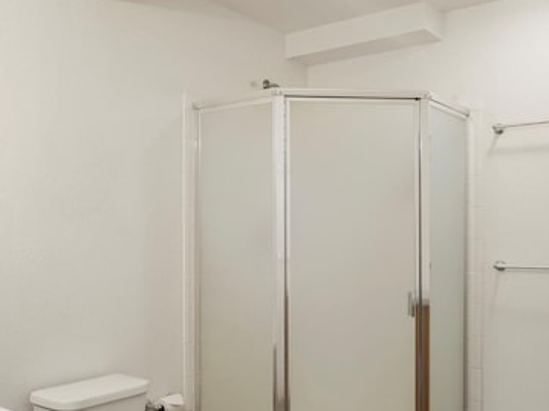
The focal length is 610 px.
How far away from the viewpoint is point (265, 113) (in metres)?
2.62

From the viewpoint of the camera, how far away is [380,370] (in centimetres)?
259

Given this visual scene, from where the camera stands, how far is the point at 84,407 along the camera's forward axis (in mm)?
2016

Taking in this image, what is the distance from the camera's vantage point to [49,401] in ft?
6.60

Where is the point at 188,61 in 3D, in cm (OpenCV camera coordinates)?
(-40, -66, 284)

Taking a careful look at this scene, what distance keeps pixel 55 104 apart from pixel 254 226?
3.07 ft

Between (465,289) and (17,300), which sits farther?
(465,289)

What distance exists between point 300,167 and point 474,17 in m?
1.25

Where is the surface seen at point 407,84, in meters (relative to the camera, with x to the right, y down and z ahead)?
(0.70, -0.63, 3.26)

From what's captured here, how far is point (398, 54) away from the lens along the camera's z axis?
3.30m

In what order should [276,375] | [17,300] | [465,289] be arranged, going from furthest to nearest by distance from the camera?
[465,289]
[276,375]
[17,300]

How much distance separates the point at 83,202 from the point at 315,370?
3.89 feet

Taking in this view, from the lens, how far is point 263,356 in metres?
2.55

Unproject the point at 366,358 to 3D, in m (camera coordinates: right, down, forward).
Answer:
(0.39, 0.66, 2.58)

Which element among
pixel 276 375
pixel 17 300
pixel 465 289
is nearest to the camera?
pixel 17 300

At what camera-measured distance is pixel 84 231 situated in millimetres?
2349

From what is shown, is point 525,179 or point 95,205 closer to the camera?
point 95,205

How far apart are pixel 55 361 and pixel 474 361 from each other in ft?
6.41

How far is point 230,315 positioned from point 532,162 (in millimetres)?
1554

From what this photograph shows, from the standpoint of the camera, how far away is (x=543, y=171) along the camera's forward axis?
2813mm

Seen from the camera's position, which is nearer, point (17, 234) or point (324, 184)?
point (17, 234)

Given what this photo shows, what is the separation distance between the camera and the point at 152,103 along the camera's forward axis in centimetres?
265

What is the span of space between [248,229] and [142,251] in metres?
0.46
